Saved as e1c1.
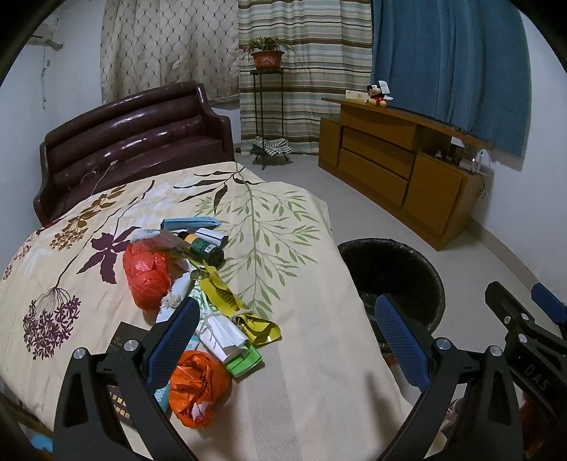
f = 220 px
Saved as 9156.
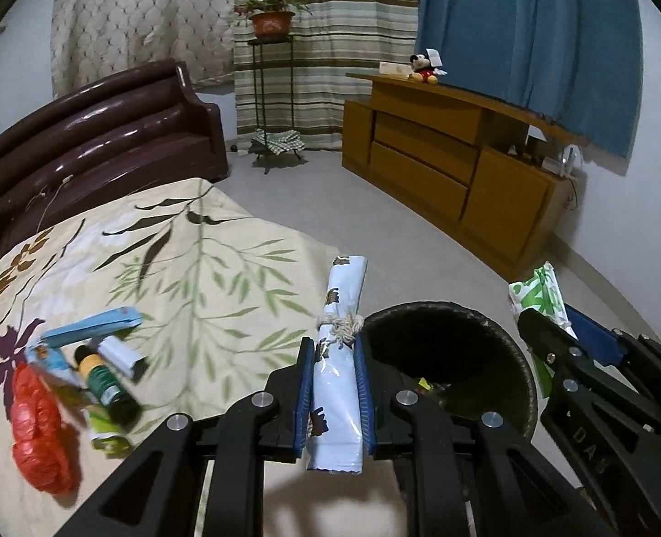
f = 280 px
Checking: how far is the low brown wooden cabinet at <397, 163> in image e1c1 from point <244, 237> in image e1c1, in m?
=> 1.244 metres
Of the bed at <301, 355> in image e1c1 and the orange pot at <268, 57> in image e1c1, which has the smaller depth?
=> The bed
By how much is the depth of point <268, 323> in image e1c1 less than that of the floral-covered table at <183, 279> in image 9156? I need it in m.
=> 0.045 metres
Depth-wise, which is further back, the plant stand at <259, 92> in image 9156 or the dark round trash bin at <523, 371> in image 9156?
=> The plant stand
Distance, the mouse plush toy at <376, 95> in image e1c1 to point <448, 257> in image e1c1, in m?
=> 1.210 metres
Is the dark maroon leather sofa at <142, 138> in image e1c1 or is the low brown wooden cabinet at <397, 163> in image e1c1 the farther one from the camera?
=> The dark maroon leather sofa
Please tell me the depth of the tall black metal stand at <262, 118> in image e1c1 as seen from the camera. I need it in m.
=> 1.866 metres
